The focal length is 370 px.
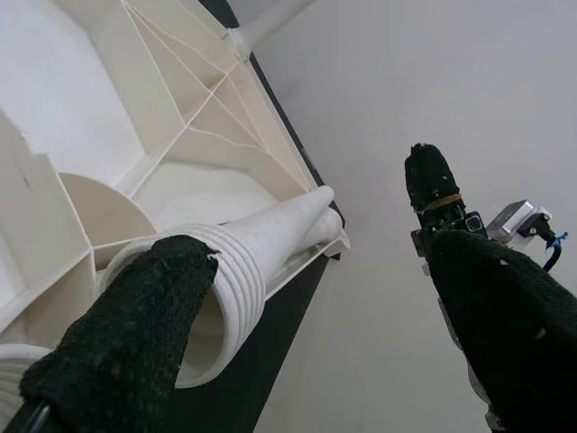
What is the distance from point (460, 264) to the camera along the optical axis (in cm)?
8.7

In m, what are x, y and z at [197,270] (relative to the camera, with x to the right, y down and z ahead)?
(-0.024, 0.013, 0.092)

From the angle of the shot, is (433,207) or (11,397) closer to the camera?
(11,397)

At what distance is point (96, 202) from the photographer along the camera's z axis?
14.8 cm

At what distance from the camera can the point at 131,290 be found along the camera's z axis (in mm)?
68

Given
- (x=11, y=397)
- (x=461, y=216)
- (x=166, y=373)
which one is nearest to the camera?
(x=166, y=373)

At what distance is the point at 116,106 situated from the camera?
0.263m

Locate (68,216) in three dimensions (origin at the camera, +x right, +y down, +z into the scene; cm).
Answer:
(-8.1, 0.0, 13.2)

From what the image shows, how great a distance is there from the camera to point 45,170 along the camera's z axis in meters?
0.134

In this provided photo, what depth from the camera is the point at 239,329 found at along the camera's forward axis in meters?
0.121

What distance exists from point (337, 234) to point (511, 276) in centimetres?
34.5

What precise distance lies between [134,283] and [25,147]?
4.07 inches

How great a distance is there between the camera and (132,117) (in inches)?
10.38

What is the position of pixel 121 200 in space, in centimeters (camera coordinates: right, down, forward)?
(-7.3, -0.7, 15.5)

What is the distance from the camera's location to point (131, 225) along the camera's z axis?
159mm

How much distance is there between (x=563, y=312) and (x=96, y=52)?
0.325 m

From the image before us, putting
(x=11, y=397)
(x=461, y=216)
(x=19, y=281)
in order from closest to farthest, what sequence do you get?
(x=11, y=397)
(x=19, y=281)
(x=461, y=216)

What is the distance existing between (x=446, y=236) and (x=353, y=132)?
767 mm

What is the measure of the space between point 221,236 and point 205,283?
0.130ft

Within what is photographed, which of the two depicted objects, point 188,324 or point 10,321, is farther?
point 10,321

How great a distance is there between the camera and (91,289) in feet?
0.405

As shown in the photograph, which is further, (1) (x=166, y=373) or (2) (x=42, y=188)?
(2) (x=42, y=188)
